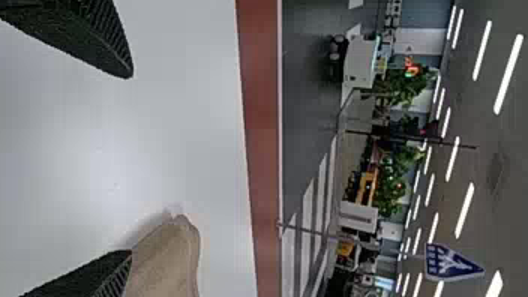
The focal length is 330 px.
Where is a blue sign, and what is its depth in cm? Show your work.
Location: (450, 267)
Edges: (426, 262), (473, 262)
Apparent size = 473 - 426 = 47 px
Actual size ≈ 41.4 cm
Distance from the camera = focal length × actual size / apparent size = 330 × 41.4 / 47 = 290.7 cm
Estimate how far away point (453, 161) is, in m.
7.742
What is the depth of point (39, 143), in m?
0.235
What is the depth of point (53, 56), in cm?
23.4
